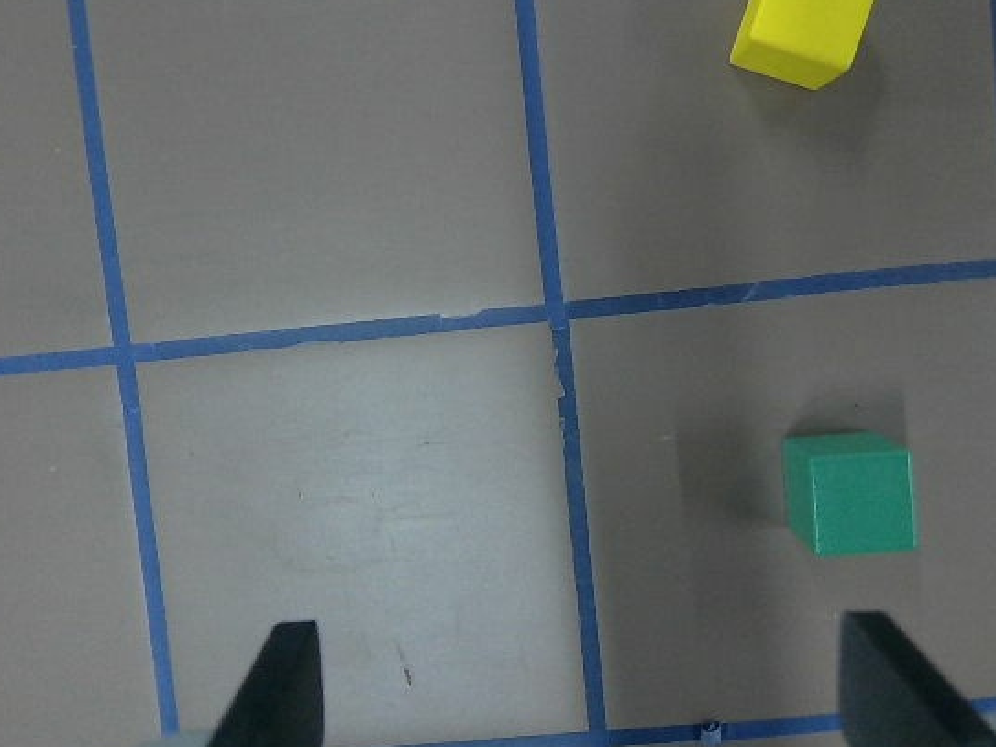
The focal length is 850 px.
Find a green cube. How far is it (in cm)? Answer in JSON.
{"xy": [846, 481], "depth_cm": 41.0}
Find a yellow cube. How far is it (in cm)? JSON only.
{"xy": [809, 4], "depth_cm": 39.5}
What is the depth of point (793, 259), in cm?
45.2
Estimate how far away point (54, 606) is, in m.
0.48
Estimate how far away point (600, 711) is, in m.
0.47
